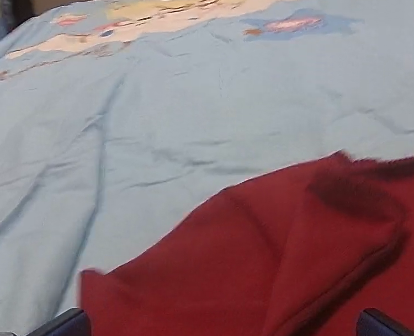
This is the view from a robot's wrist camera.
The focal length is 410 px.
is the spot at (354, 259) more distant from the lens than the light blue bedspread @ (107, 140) No.
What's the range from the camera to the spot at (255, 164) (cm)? Around 33.0 centimetres.
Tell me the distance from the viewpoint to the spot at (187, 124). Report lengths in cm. Around 41.4 centimetres.
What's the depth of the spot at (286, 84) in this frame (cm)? Around 48.4 centimetres.
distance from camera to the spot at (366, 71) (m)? Around 0.489 metres.
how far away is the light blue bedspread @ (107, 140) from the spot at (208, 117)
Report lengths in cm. Around 10.3 centimetres.
